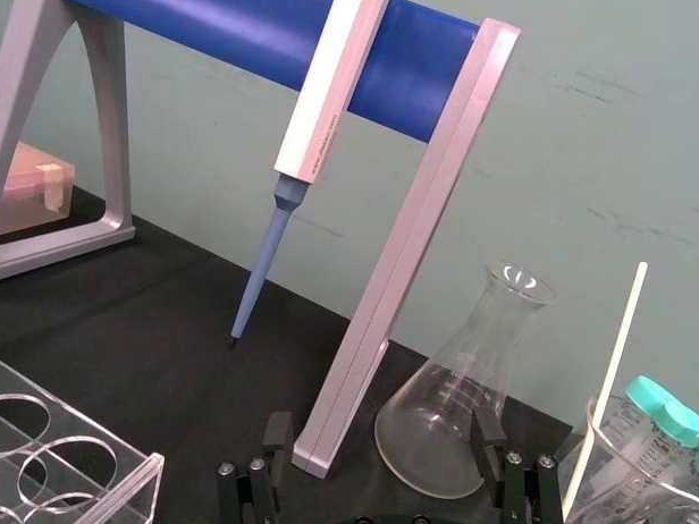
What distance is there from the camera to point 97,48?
0.34m

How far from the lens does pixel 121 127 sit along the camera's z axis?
0.38 metres

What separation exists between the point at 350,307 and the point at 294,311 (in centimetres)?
31.0

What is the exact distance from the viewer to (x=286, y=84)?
265 mm

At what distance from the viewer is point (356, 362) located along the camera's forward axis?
261 millimetres

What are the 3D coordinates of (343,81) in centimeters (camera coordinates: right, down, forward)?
(-0.3, -9.3, 23.1)

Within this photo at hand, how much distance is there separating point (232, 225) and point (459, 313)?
41.7 centimetres

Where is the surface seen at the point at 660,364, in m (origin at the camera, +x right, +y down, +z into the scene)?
(0.417, 0.138, 0.585)

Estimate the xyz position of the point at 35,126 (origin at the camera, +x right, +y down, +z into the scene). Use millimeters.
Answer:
(-610, -264, 873)

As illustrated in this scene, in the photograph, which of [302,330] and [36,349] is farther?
[302,330]

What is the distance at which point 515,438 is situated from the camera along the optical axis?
0.37 m

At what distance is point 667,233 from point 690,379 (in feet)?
0.67

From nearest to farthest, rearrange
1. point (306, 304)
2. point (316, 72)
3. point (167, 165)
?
point (316, 72) → point (306, 304) → point (167, 165)

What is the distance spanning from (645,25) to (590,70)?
6.5 centimetres

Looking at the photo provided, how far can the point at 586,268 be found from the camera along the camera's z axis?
58.5cm

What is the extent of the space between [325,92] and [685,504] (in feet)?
0.91

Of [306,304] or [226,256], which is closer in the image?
[306,304]

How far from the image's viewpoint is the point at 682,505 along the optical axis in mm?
223

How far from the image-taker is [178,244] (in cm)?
47.6

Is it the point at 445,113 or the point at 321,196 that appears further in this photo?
the point at 321,196

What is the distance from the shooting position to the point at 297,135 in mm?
230

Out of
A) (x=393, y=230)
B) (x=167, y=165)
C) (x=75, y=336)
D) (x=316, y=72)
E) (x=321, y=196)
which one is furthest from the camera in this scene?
(x=167, y=165)

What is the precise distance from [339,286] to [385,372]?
35.2cm
